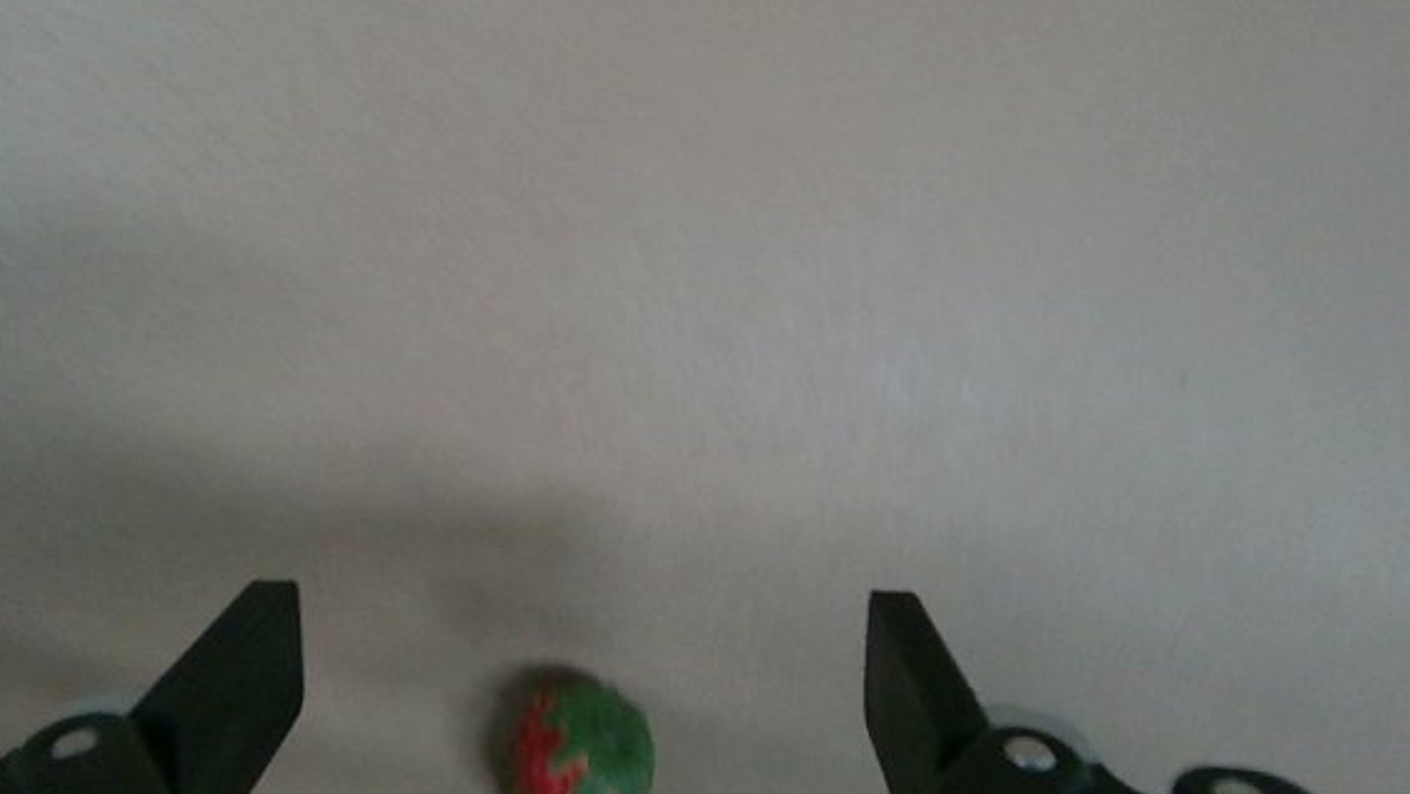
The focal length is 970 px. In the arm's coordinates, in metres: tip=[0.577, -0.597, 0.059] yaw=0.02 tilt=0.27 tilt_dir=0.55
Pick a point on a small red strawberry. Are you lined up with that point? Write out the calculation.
Small red strawberry: pixel (584, 748)
Spot straight below the gripper: (540, 559)
Offset right in the picture ~ 0.007 m
Offset up in the picture ~ -0.037 m
Picture right, in the arm's axes = (cos(yaw), sin(yaw)) = (cos(0.02), sin(0.02)) = (1.000, 0.020)
Picture up, in the arm's axes = (-sin(yaw), cos(yaw)) = (-0.020, 1.000)
Move = offset right * picture right + offset up * picture up = 0.007 * (1.000, 0.020) + (-0.037) * (-0.020, 1.000) = (0.008, -0.037) m
New position = tip + move = (0.577, -0.597) + (0.008, -0.037) = (0.585, -0.634) m
Length of the move = sqrt(0.008**2 + (-0.037)**2) = 0.038 m
Lined up (within 0.02 m)? 0.038 >= 0.02, so no
